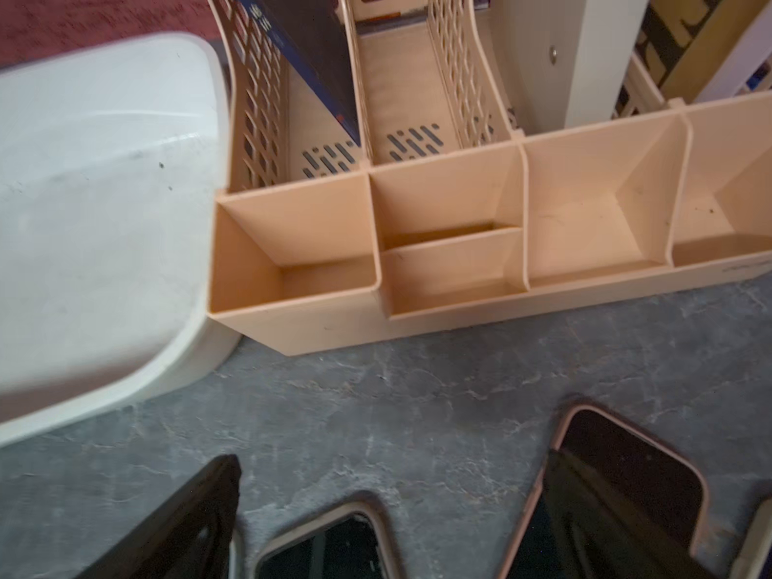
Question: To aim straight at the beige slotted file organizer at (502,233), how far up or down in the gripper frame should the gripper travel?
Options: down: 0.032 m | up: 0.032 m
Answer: up: 0.032 m

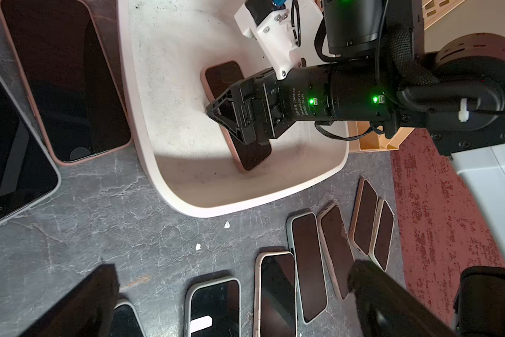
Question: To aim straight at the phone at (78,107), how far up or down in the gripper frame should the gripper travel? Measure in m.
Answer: Up: 0.003 m.

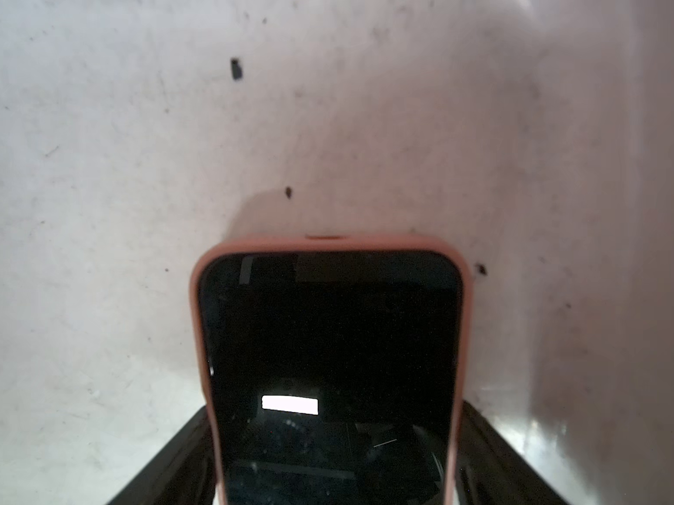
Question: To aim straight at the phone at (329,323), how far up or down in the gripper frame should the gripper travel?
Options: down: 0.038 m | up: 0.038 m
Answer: up: 0.038 m

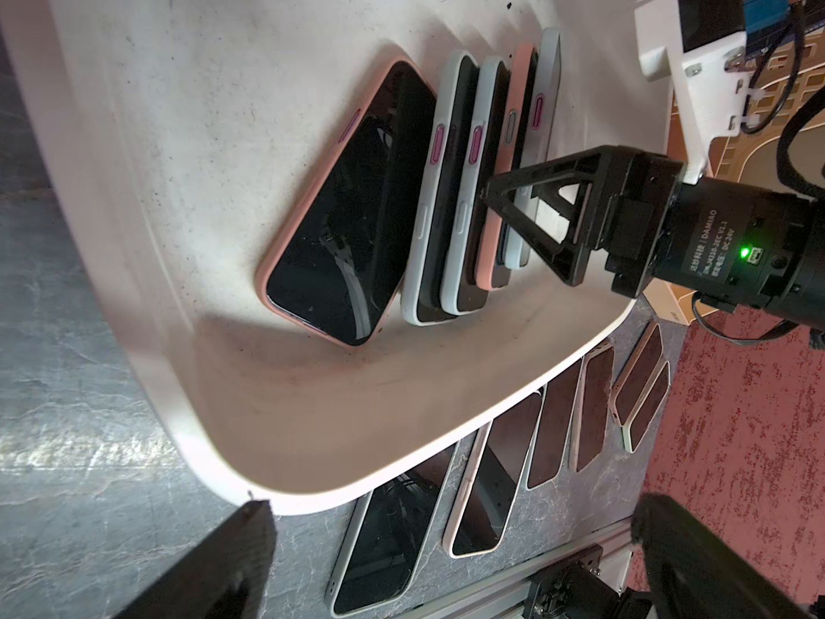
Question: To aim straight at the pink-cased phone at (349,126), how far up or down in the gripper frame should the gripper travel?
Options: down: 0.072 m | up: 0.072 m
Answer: up: 0.072 m

